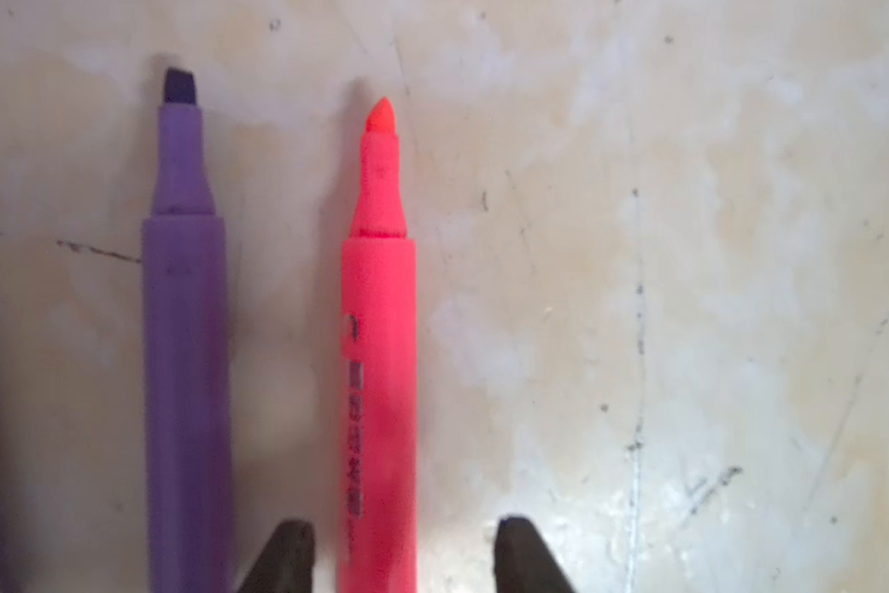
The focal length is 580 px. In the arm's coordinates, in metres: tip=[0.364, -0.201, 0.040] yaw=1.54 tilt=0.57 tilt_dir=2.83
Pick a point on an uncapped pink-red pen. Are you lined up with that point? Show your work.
Uncapped pink-red pen: at (375, 385)
Spot straight below the gripper: (386, 518)
Offset right in the image ≈ -0.003 m
Offset up in the image ≈ 0.023 m
Image right, in the arm's axes = (cos(yaw), sin(yaw)) = (cos(1.54), sin(1.54)) = (0.031, 1.000)
Image up, in the arm's axes = (-sin(yaw), cos(yaw)) = (-1.000, 0.031)
Move = offset right × image right + offset up × image up = -0.003 × (0.031, 1.000) + 0.023 × (-1.000, 0.031) = (-0.023, -0.002) m
Goal = tip + move = (0.364, -0.201) + (-0.023, -0.002) = (0.341, -0.203) m
Length of the move = √((-0.023)² + (-0.002)²) = 0.023 m
Lined up (within 0.02 m)? 0.023 ≥ 0.02, so no
